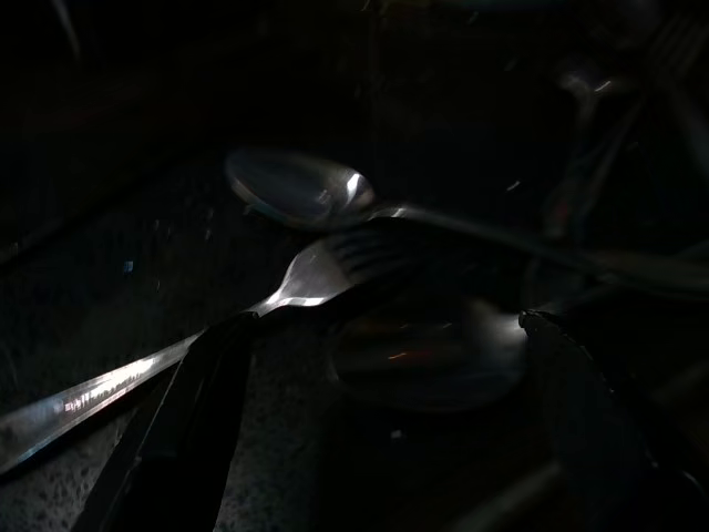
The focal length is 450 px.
sensor-to-surface at (456, 316) distance (cm) = 14.8
the surface at (1, 294) depth value (cm) = 17.3
depth to the surface at (443, 257) (cm) = 16.7
